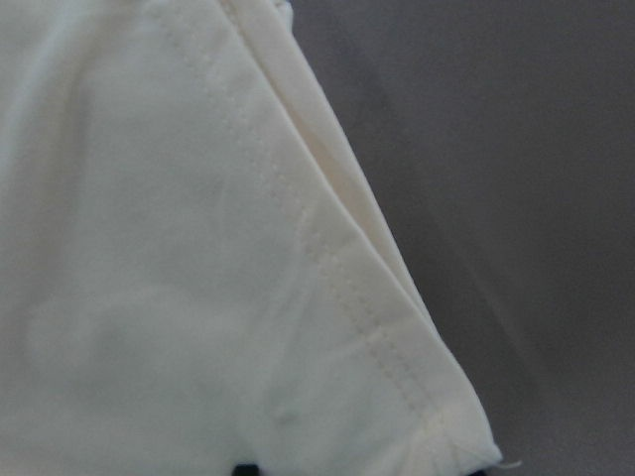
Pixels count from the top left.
How far away from the viewer does the spot at (407, 95) sit?
~14.5 centimetres.
What is the direct line distance between the spot at (602, 405) and the spot at (59, 108)?
~19.2 centimetres.
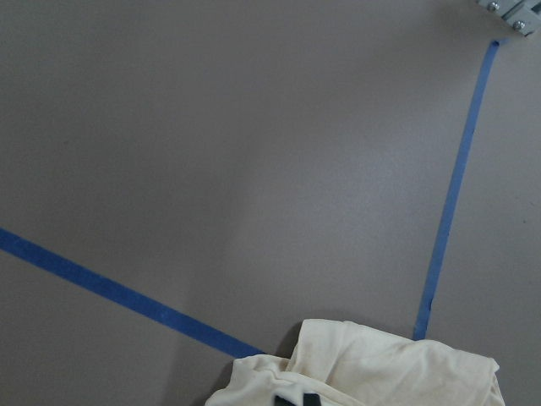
How far away from the viewer does the spot at (387, 257) sit?
~28.2 centimetres.
What is the direct line distance between the spot at (387, 257) and the spot at (483, 157)?
~13.7 centimetres.
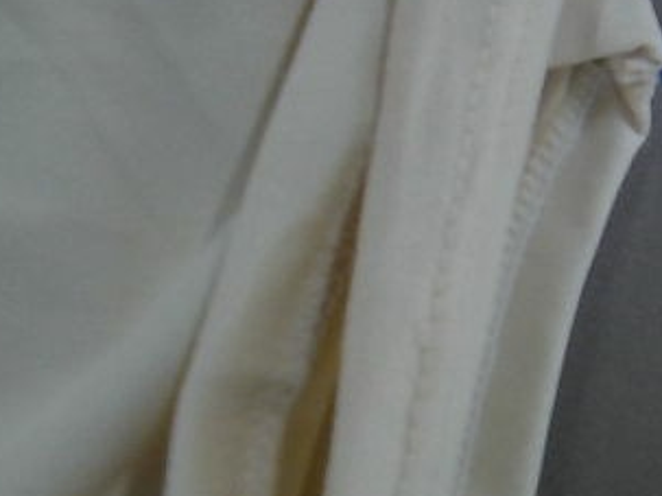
How far away from the viewer does the spot at (317, 326) sit?
~15.6 centimetres.
What is the direct line distance between the spot at (317, 326) and the spot at (36, 466)?
~4.4 centimetres.
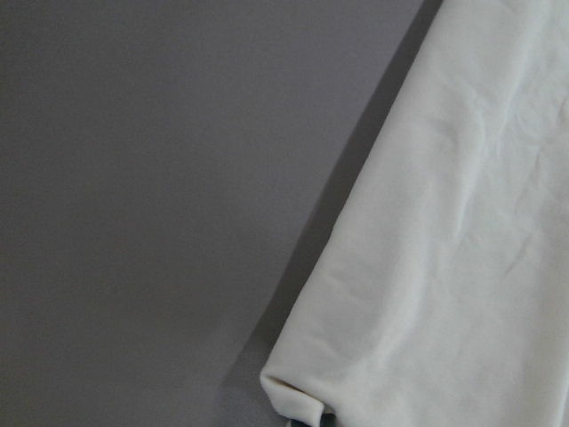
How far away from the viewer does the spot at (423, 342) sit?
~17.6 centimetres.
What is the direct line distance between the spot at (148, 394) and the spot at (244, 302)?
~5.1 centimetres.
